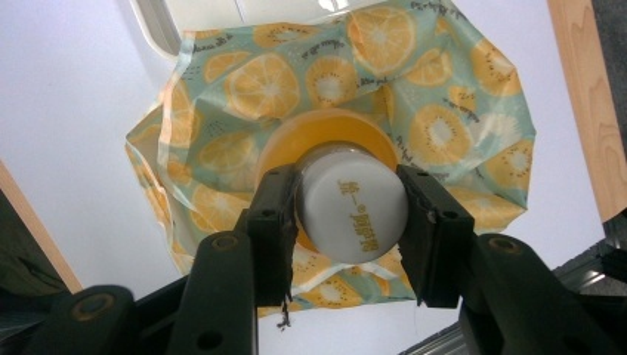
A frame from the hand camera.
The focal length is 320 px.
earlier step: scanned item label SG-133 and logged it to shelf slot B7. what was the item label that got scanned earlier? SG-133
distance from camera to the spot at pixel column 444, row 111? 24.1 centimetres or so.
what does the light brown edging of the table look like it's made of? wood
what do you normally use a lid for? closing a container
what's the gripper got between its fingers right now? it's holding a container with a round white lid that has gold writing on it.
